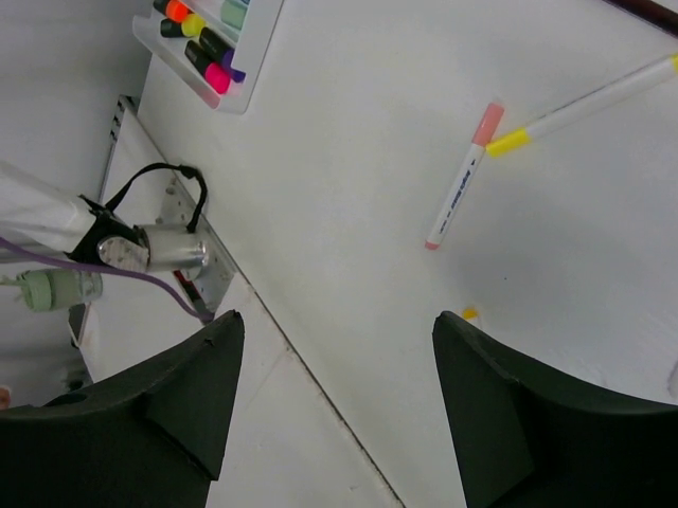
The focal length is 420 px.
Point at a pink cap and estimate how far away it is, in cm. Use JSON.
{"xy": [488, 126], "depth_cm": 31.3}
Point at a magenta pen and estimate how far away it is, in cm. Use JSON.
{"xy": [206, 66], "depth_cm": 52.2}
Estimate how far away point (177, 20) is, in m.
0.539
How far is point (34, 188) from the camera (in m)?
0.418
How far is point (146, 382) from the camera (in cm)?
8.4
